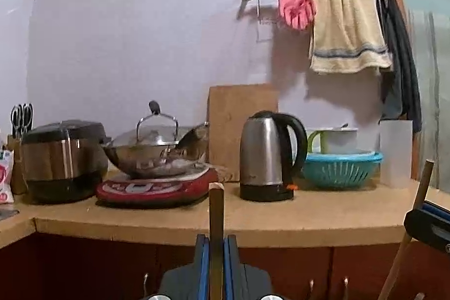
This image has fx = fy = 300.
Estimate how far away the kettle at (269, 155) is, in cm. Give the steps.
True size ~ 17.8 cm
Endpoints: (239, 155), (306, 157)
Size in pixels = sqrt((306 - 239)**2 + (157 - 155)**2) = 67 px
Distance = focal length * true size / size in pixels = 300 * 17.8 / 67 = 79.7 cm
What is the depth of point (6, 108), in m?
1.15
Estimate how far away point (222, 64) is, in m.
1.11
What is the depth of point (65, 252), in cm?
67.7
